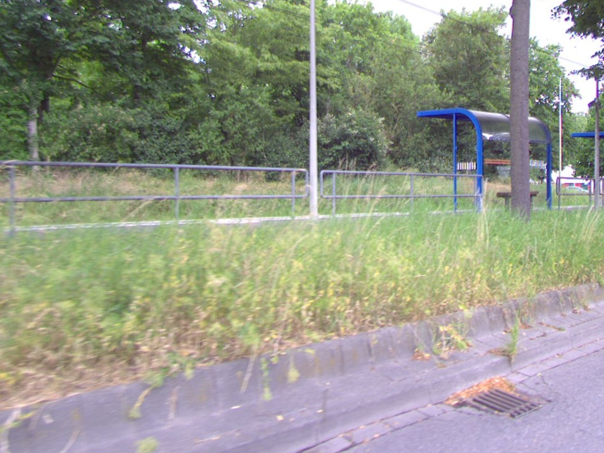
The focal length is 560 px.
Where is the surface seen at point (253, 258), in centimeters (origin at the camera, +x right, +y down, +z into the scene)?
(-43, 27, 528)

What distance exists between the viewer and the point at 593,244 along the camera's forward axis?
6.67 meters

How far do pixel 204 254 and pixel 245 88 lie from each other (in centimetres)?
1880

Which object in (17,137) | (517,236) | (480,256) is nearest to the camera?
(480,256)

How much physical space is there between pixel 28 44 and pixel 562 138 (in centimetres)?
3204

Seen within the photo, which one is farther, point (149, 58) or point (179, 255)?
point (149, 58)

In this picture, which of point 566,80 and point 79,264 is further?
point 566,80

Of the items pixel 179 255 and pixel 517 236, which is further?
pixel 517 236

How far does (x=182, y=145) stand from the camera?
877 inches

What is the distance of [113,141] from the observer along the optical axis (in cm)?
2071

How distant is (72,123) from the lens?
19762 mm

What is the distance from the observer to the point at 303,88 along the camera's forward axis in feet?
97.6

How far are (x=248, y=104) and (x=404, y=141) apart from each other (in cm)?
1005

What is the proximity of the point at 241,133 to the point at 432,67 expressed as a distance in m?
14.1

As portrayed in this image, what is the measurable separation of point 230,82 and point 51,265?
2002cm

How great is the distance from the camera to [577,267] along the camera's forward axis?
6151 mm

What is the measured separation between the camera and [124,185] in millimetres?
19093

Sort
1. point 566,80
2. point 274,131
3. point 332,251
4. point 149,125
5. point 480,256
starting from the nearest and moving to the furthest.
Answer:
point 332,251
point 480,256
point 149,125
point 274,131
point 566,80

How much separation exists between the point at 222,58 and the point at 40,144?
795 cm

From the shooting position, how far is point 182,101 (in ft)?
73.4

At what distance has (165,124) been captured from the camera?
21.5 meters

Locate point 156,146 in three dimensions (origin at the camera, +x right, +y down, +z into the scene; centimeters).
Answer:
(-537, -289, 2154)

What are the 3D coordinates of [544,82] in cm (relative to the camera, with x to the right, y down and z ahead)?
(1740, -997, 3850)
